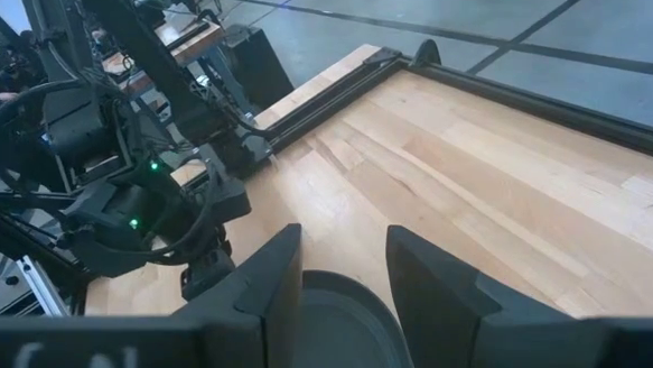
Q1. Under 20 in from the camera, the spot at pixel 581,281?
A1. yes

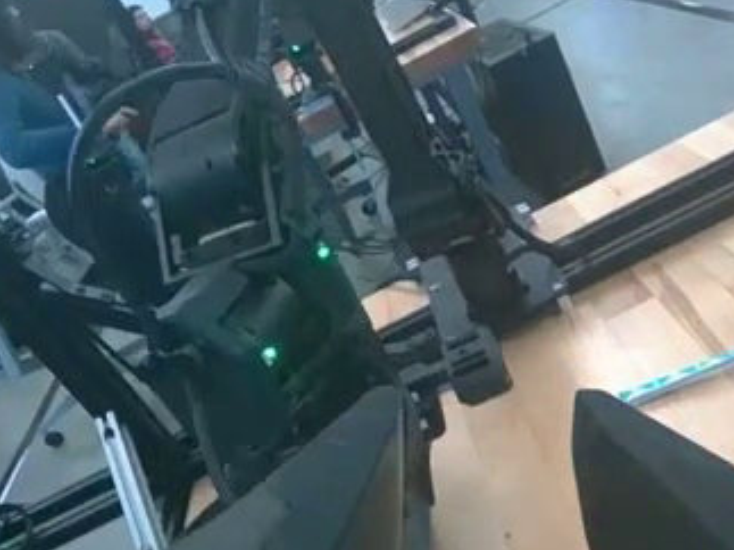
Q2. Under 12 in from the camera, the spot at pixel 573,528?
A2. no

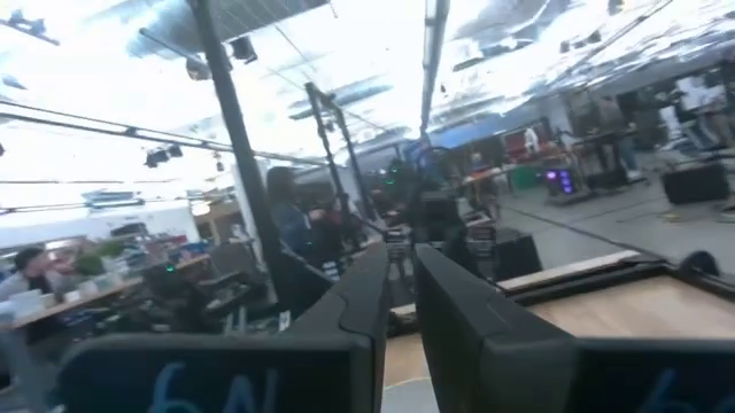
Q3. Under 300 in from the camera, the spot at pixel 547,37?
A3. yes

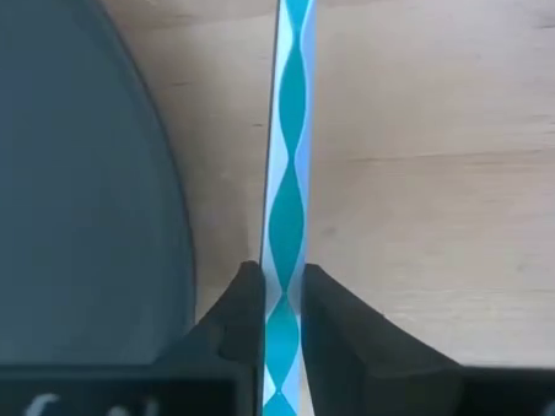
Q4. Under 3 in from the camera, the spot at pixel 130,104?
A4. no

